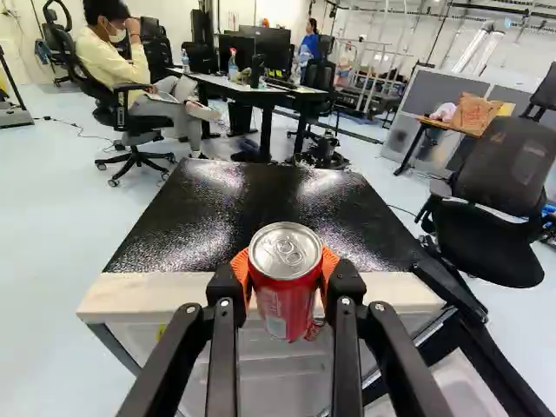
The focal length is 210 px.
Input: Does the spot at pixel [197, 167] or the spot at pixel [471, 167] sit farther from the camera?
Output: the spot at pixel [471, 167]
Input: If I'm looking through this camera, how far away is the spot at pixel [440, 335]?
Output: 28.6 cm
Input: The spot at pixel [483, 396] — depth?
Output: 22.4 cm
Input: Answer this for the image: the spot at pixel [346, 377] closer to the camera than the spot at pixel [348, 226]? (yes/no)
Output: yes
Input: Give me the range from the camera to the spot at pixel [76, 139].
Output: 231.2 cm
